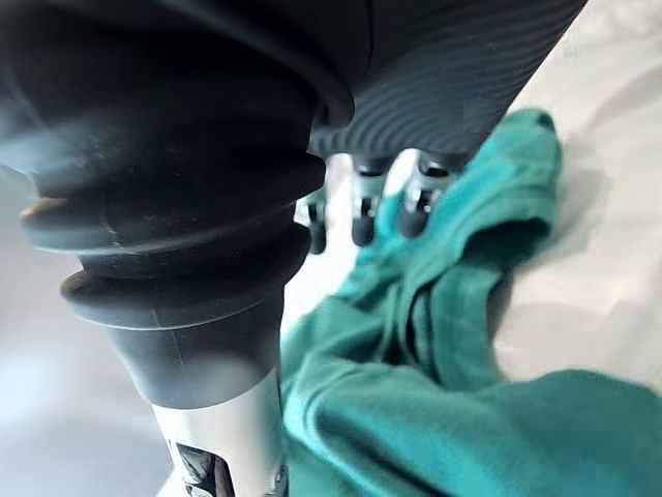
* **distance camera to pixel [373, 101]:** 0.076 m
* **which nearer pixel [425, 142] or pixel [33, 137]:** Pixel [33, 137]
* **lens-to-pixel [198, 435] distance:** 0.077 m
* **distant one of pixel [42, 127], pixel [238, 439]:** Pixel [238, 439]
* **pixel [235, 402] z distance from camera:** 0.077 m
